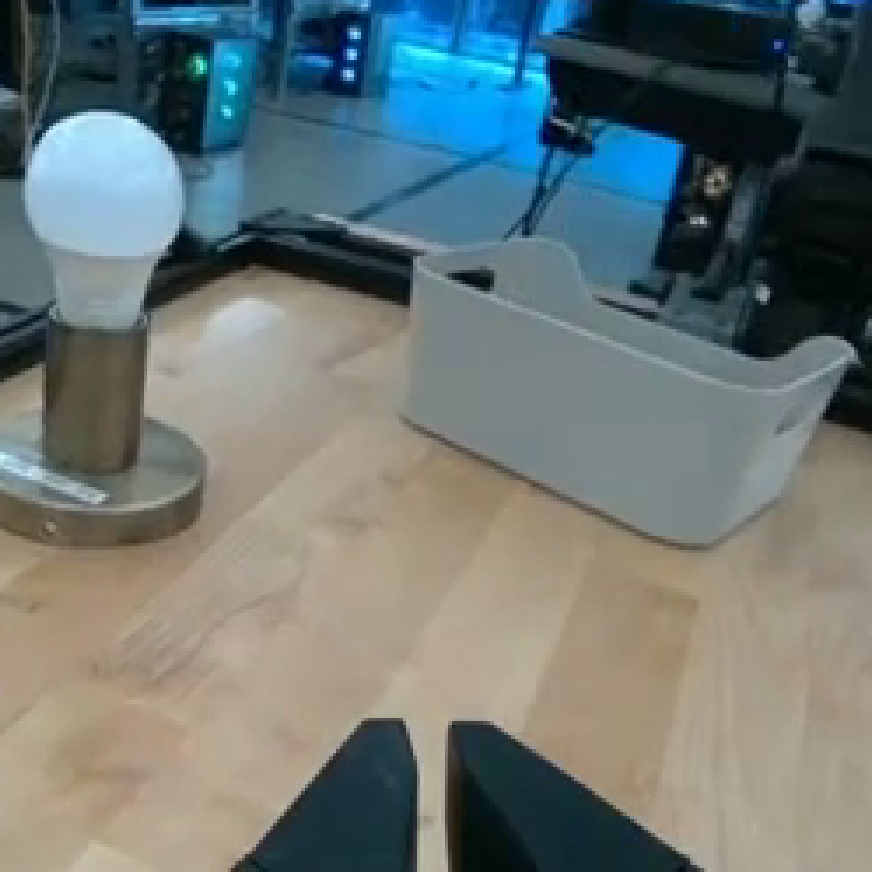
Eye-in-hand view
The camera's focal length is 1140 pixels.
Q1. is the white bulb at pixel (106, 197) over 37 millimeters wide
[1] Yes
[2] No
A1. 1

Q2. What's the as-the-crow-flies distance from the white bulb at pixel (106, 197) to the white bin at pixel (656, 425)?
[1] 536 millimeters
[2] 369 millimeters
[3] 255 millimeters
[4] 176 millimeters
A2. 3

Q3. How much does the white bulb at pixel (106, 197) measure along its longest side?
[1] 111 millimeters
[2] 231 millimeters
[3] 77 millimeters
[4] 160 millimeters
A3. 3

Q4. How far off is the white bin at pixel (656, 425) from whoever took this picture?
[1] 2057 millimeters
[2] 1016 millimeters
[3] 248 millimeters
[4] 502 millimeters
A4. 4

